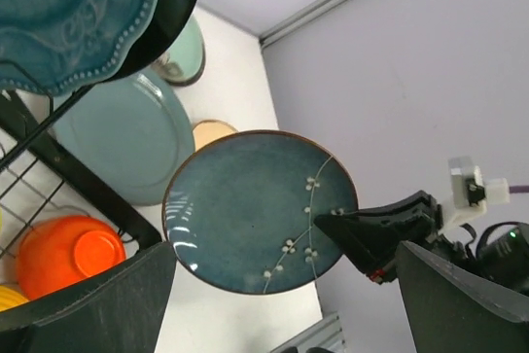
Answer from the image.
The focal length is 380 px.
I need the width of the grey-blue plate seen at <245, 198>. (Unit: cm) Leave out the unit.
17.8

Tell me the distance from the camera to the grey-blue plate seen at <245, 198>. (Unit: cm) Leave out the unit.
41.5

The grey-blue plate seen at <245, 198> from the rack seen at <38, 182>, distance, in cm? Leave out the unit.
23.6

